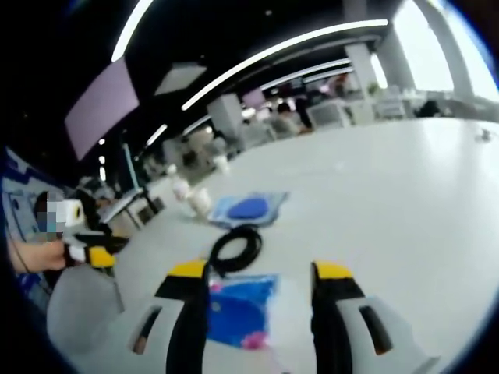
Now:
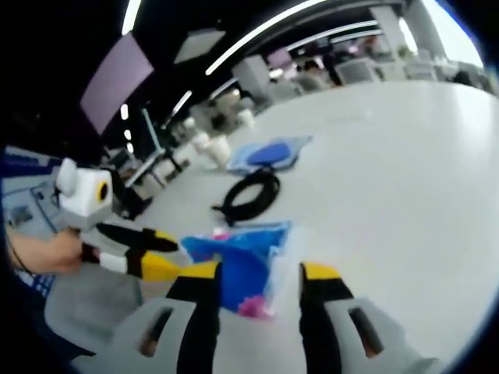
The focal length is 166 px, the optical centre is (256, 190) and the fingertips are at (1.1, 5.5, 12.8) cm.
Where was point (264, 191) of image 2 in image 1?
[248, 246]
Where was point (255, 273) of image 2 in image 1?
[253, 316]
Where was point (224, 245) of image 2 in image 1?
[222, 295]
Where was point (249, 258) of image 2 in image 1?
[247, 306]
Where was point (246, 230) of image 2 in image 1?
[238, 281]
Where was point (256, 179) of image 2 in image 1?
[239, 234]
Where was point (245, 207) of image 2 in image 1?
[233, 261]
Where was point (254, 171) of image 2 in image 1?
[236, 226]
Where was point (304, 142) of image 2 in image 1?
[281, 199]
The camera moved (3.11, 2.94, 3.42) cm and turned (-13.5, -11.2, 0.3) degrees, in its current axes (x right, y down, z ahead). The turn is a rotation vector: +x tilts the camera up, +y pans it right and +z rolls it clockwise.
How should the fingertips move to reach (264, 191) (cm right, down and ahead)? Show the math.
Match in image 1: (248, 246)
Lens distortion: small
Corrected for the turn = (248, 246) rotated by (13.5, 11.2, -0.3) degrees = (281, 205)
Disparity in x = 281 - 264 = 17 px
Pixels from centre = 281 - 256 = 25 px
Depth = (focal length · move right - pixels from centre · move ahead) / disparity = (166 · 3.11 - 25 · 3.42) / 17 = (516.26 - 85.5) / 17 = 430.76 / 17 = 25.3 cm
Right of the camera = (x - centre x) · depth / focal length = (264 - 256) · 25.3 / 166 = 1.2 cm
Down from the camera = (y - centre y) · depth / focal length = (191 - 190) · 25.3 / 166 = 0.2 cm
Offset = (right, down, depth) - fingertips = (1.2, 0.2, 25.3) - (1.1, 5.5, 12.8) = (0.1, -5.3, 12.5) cm
Between the fingers? no
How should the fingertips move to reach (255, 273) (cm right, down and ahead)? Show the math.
Match in image 1: (253, 316)
Lens distortion: large, but it has little effect on this depth
Corrected for the turn = (253, 316) rotated by (13.5, 11.2, -0.3) degrees = (285, 264)
Disparity in x = 285 - 255 = 30 px
Pixels from centre = 285 - 256 = 29 px
Depth = (focal length · move right - pixels from centre · move ahead) / disparity = (166 · 3.11 - 29 · 3.42) / 30 = (516.26 - 99.18) / 30 = 417.08 / 30 = 13.9 cm
Right of the camera ≈ -0.1 cm
Down from the camera ≈ 7.6 cm
Offset = (right, down, depth) - fingertips = (-0.1, 7.6, 13.9) - (1.1, 5.5, 12.8) = (-1.2, 2.1, 1.1) cm
Between the fingers? no
